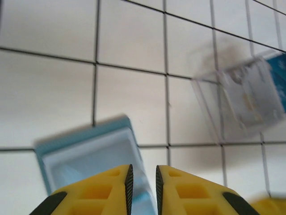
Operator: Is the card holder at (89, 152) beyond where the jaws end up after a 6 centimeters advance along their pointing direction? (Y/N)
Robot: Y
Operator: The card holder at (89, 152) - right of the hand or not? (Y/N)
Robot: N
